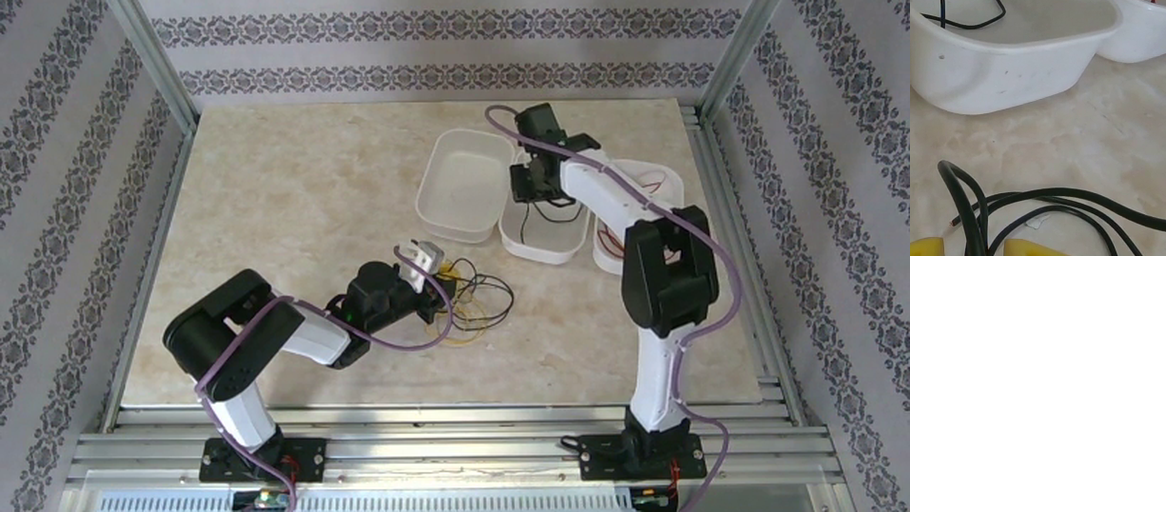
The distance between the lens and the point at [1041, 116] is 0.271 m.
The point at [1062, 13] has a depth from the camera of 0.320 m.
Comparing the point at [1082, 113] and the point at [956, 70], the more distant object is the point at [1082, 113].
